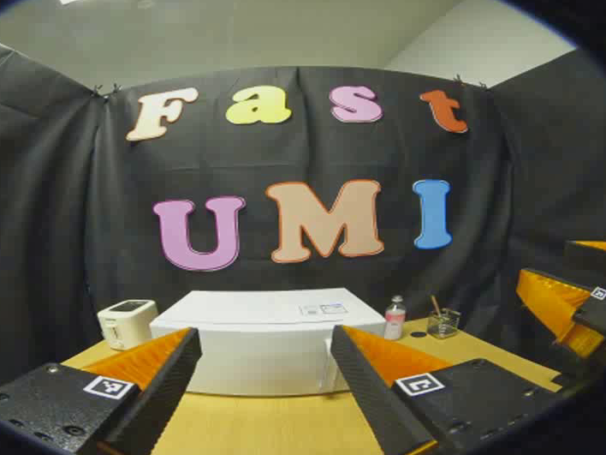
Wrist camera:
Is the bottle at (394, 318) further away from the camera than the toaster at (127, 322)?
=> Yes
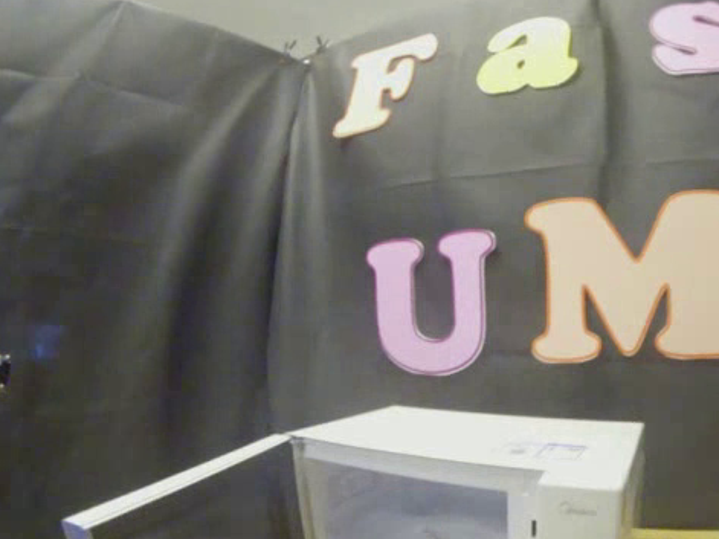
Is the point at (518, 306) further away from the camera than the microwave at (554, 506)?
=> Yes
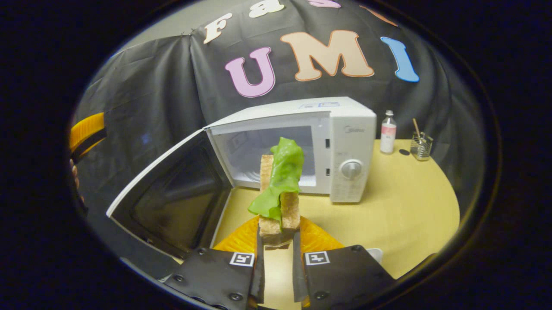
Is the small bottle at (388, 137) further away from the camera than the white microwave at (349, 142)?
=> Yes
